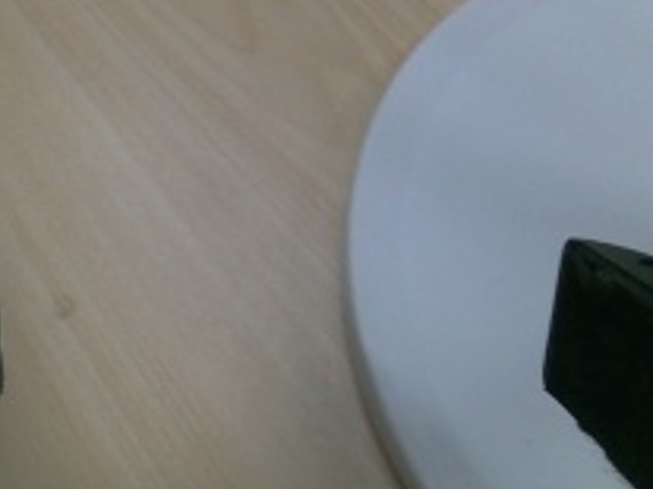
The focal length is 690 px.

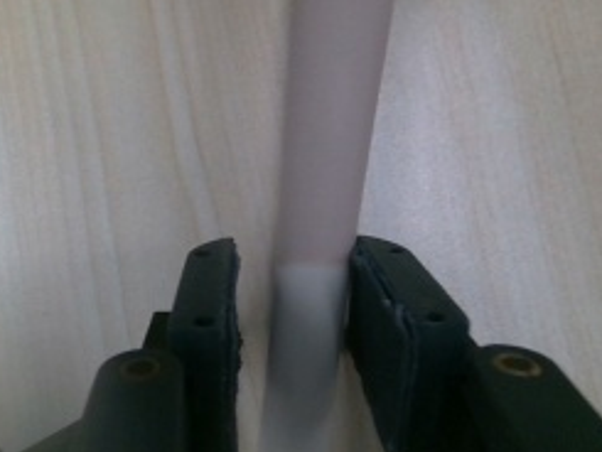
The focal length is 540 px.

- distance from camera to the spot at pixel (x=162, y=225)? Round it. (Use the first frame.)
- Approximately 7 inches
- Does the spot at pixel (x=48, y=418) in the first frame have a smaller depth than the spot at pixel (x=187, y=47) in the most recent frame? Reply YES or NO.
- NO
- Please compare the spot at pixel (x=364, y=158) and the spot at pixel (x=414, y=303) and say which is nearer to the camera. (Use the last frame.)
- The spot at pixel (x=414, y=303)
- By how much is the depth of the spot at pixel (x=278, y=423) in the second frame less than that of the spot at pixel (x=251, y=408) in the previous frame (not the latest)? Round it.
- 2 inches
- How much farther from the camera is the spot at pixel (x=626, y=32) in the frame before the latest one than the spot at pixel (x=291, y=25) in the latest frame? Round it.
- 3 inches
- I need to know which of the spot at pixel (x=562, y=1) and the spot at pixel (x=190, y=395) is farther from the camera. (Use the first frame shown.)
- The spot at pixel (x=562, y=1)
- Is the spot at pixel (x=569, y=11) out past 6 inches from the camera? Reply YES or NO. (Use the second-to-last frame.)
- YES
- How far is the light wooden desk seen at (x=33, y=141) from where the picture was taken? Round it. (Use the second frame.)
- Approximately 5 inches
